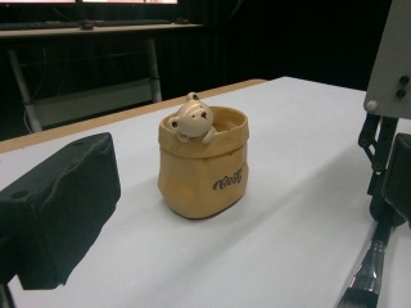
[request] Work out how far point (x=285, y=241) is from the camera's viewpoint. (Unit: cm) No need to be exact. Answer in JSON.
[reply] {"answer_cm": 22}
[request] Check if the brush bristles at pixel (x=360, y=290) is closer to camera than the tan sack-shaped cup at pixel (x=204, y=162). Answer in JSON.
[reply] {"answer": true}
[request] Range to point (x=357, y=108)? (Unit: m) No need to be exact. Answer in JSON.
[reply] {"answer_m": 0.49}
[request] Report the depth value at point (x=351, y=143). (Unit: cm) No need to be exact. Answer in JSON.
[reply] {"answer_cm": 36}
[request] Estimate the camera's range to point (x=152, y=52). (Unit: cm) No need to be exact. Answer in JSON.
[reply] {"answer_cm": 182}
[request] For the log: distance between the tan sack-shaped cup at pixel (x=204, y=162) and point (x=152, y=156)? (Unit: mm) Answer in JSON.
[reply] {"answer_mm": 150}
